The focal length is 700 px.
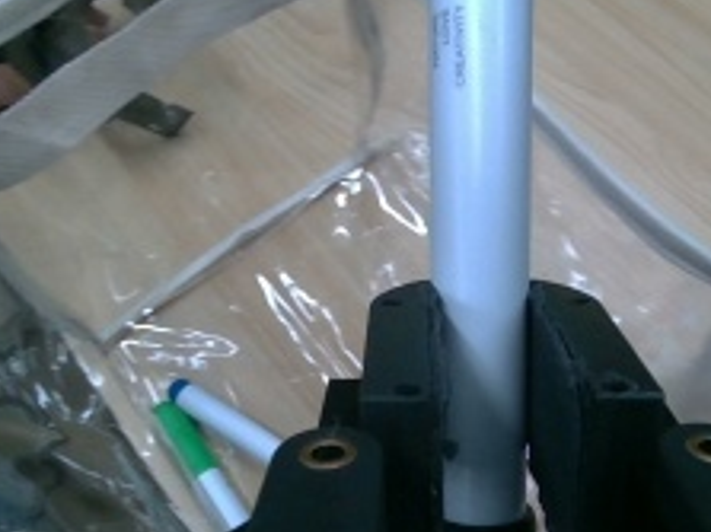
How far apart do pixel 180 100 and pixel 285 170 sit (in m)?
0.096

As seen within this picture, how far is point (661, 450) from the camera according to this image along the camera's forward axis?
2.65 inches

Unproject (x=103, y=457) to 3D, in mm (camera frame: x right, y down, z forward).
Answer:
(-135, 104, 384)

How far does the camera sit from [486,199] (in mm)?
93

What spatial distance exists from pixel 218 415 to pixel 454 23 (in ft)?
0.982

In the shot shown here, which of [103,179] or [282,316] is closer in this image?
[282,316]

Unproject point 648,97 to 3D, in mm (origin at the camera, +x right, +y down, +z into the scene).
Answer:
(191, -110, 439)

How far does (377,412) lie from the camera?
0.074 meters

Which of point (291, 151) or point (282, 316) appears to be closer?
point (282, 316)

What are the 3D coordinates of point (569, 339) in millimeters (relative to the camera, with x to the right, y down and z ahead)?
(27, 9, 84)

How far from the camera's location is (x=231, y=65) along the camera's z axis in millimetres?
488

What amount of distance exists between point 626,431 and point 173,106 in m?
0.420

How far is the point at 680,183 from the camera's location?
0.408 meters

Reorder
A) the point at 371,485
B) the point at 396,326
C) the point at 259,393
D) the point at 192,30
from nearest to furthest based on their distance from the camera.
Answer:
the point at 371,485 → the point at 396,326 → the point at 192,30 → the point at 259,393

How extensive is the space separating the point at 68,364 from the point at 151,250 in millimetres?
80

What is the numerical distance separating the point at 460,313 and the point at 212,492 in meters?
0.274

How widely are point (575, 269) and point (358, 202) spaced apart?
5.32 inches

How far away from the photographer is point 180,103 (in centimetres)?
47.8

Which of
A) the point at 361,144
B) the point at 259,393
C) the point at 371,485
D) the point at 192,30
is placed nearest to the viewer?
the point at 371,485

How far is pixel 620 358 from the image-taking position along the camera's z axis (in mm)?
80

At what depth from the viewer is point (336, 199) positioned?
1.405 ft

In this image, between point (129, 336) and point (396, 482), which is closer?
point (396, 482)

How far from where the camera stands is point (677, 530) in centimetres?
6.1
